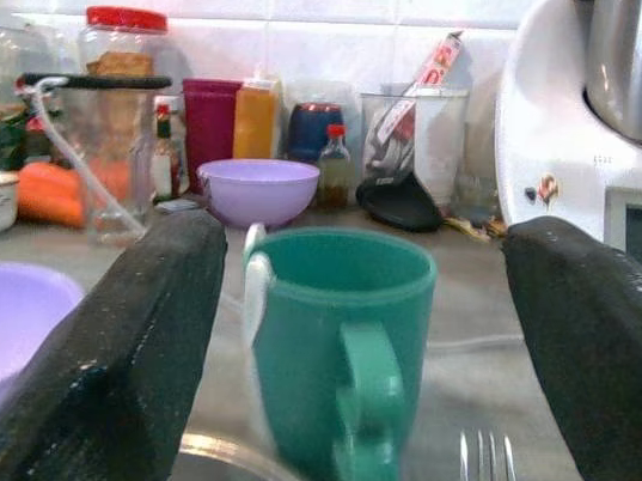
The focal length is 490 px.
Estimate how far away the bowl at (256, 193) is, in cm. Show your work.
Physical size ~ 12.5 cm
Edges: (203, 193), (313, 193)
Apparent size = 313 - 203 = 110 px
Depth = focal length * physical size / apparent size = 490 * 12.5 / 110 = 55.7 cm
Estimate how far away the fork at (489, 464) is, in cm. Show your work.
Physical size ~ 2.5 cm
Edges: (460, 464), (514, 464)
Apparent size = 514 - 460 = 54 px
Depth = focal length * physical size / apparent size = 490 * 2.5 / 54 = 22.7 cm
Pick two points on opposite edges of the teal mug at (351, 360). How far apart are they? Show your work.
Physical size ~ 7.0 cm
Edges: (253, 356), (421, 363)
Apparent size = sqrt((421 - 253)**2 + (363 - 356)**2) = 168 px
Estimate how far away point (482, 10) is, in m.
0.65
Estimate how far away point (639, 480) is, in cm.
6.4
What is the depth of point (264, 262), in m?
0.19
